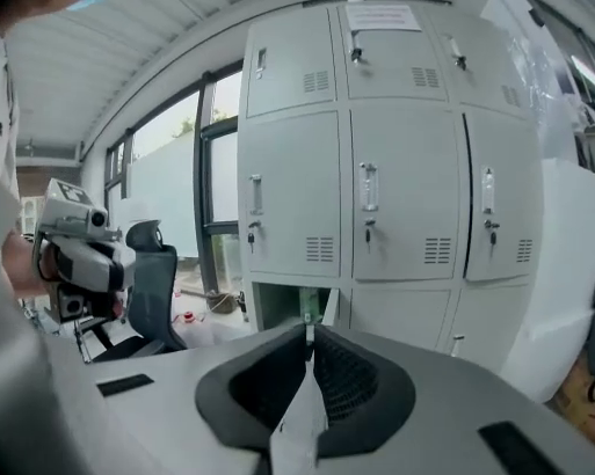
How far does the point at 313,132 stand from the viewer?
40.8cm

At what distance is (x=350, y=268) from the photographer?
42.0cm

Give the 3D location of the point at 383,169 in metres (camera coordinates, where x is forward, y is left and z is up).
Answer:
(0.366, -0.197, 0.160)

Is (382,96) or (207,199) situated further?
(207,199)

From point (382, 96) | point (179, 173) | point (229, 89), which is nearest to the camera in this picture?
point (382, 96)

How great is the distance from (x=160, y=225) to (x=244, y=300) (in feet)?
4.867

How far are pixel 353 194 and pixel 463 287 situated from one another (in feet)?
1.248

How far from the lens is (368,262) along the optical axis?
403 millimetres

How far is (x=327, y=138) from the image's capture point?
399 mm

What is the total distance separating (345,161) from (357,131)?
0.083m

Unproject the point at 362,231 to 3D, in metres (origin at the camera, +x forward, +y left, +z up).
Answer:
(0.399, -0.154, 0.016)

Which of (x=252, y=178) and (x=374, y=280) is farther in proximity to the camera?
(x=252, y=178)

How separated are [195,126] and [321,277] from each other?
1769 mm

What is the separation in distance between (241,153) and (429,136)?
0.500 meters

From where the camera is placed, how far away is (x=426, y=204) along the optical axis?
34.4 cm

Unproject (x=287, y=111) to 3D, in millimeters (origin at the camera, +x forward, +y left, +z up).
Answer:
(422, 33, 342)

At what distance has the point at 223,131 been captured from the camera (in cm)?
132.0

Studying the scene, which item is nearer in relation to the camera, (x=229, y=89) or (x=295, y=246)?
(x=295, y=246)

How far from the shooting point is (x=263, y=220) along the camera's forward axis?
0.480 metres

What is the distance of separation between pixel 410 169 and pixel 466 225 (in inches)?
7.80

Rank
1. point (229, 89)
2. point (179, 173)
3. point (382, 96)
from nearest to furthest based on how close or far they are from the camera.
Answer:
point (382, 96), point (229, 89), point (179, 173)

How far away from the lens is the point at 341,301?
43.8 centimetres

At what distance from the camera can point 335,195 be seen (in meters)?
0.411
